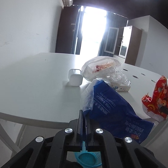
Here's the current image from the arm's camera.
The white container at pixel 75,78 has a width of 2.5 in.
Taking depth into account, the blue bag at pixel 114,110 and the worktop at pixel 21,87 are 14.3 in apart.
From the lens, the worktop at pixel 21,87 is about 12.9 in away.
